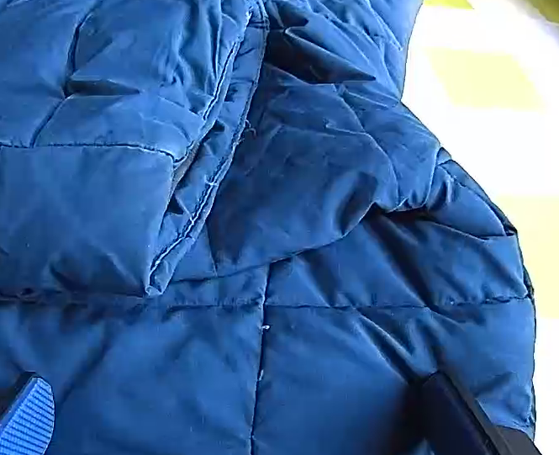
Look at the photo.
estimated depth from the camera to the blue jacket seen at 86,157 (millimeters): 112
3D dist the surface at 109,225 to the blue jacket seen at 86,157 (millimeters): 19
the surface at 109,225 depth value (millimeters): 106
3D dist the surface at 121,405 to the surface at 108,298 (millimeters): 31
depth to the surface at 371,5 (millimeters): 225
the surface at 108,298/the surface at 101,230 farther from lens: surface at 108,298
